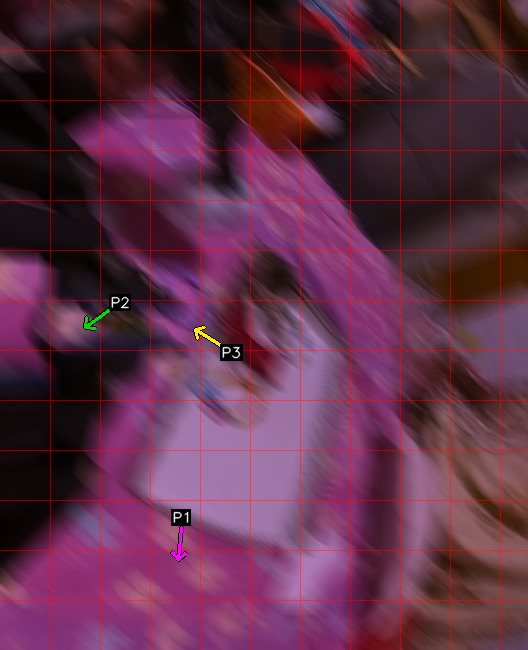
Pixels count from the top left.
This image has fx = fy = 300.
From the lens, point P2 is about 214 millimeters away.
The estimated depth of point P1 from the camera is 199 millimeters.
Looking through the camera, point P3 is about 302 millimeters away.
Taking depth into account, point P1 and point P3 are 236 millimeters apart.
